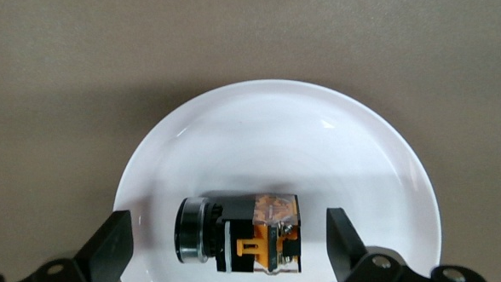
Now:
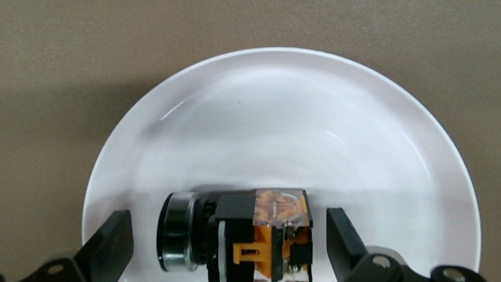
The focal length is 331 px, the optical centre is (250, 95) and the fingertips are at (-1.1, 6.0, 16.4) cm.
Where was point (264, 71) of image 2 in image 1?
[261, 96]
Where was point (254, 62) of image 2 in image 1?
[253, 90]
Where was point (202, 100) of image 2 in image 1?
[209, 120]
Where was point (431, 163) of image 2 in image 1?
[399, 169]
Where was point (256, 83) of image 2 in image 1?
[254, 106]
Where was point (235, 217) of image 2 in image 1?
[238, 218]
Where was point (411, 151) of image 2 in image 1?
[384, 159]
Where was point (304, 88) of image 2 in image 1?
[295, 109]
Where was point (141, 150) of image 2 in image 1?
[160, 162]
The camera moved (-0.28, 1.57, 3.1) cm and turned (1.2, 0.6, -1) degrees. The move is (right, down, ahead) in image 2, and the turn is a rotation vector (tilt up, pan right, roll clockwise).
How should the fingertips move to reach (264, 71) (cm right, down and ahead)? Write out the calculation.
Match in image 1: (261, 96)
Lens distortion: small
With the camera's turn undone = (261, 96) rotated by (-1.2, -0.6, 1) degrees = (257, 103)
Disparity in y = 103 - 71 = 32 px
Pixels from centre = 103 - 95 = 8 px
Depth = (focal length * move down - pixels from centre * move ahead) / disparity = (331 * 1.57 - 8 * 3.1) / 32 = (519.67 - 24.8) / 32 = 494.87 / 32 = 15.5 cm
Right of the camera = (x - centre x) * depth / focal length = (264 - 250) * 15.5 / 331 = 0.7 cm
Down from the camera = (y - centre y) * depth / focal length = (71 - 95) * 15.5 / 331 = -1.1 cm
From the fingertips = (right, down, depth) - fingertips = (0.7, -1.1, 15.5) - (-1.1, 6.0, 16.4) = (1.8, -7.1, -0.9) cm
Between the fingers? no
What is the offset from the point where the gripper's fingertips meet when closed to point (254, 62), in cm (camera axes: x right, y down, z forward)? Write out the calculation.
Match in image 1: (253, 90)
Lens distortion: small
With the camera's turn undone = (253, 90) rotated by (-1.2, -0.6, 1) degrees = (250, 97)
Disparity in y = 97 - 62 = 35 px
Pixels from centre = 97 - 95 = 2 px
Depth = (focal length * move down - pixels from centre * move ahead) / disparity = (331 * 1.57 - 2 * 3.1) / 35 = (519.67 - 6.2) / 35 = 513.47 / 35 = 14.7 cm
Right of the camera = (x - centre x) * depth / focal length = (254 - 250) * 14.7 / 331 = 0.2 cm
Down from the camera = (y - centre y) * depth / focal length = (62 - 95) * 14.7 / 331 = -1.5 cm
From the fingertips = (right, down, depth) - fingertips = (0.2, -1.5, 14.7) - (-1.1, 6.0, 16.4) = (1.3, -7.5, -1.7) cm
Between the fingers? no
